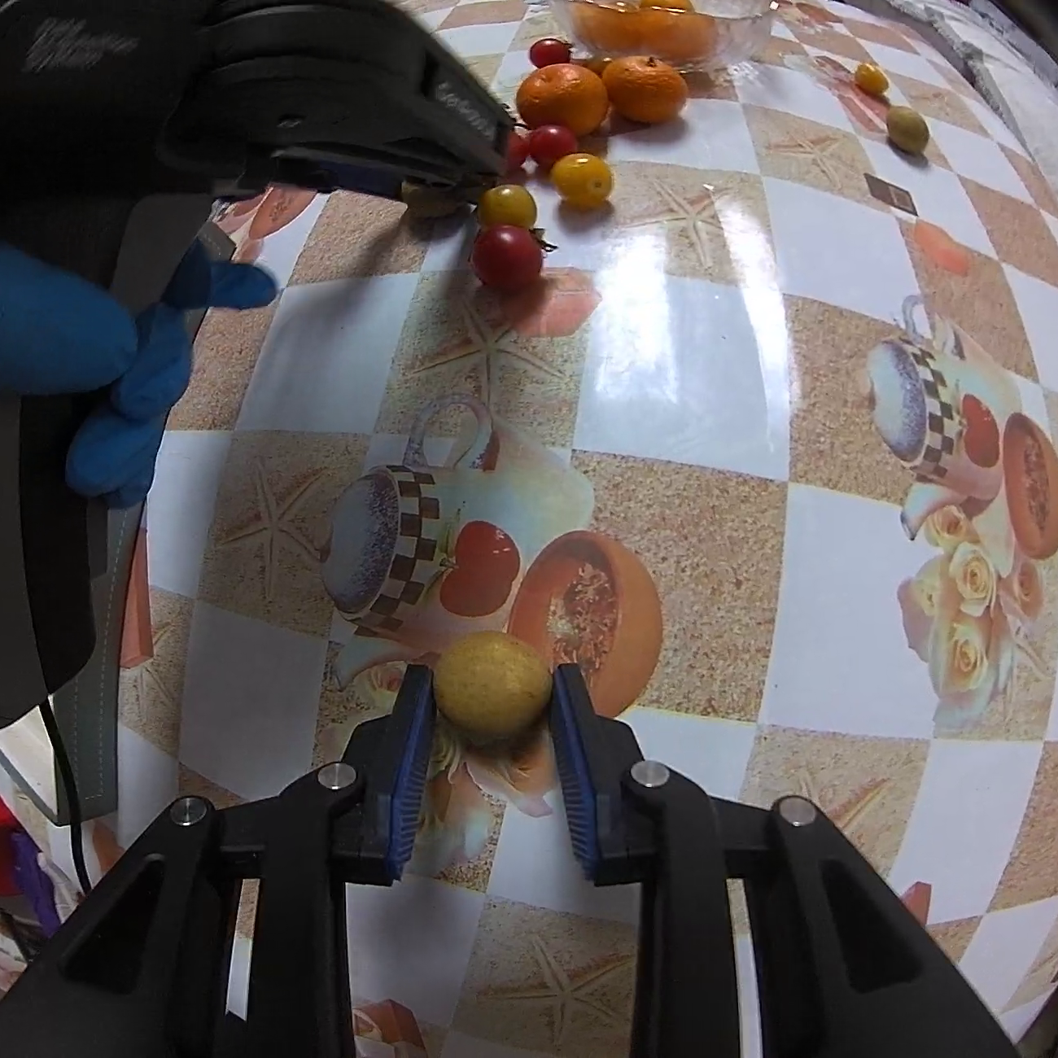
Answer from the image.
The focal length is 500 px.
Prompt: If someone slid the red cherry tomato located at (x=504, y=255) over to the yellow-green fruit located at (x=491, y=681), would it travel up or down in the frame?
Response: down

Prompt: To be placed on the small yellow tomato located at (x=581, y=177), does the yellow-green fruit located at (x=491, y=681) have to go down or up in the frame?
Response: up

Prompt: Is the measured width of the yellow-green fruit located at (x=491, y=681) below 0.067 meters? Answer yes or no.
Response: yes

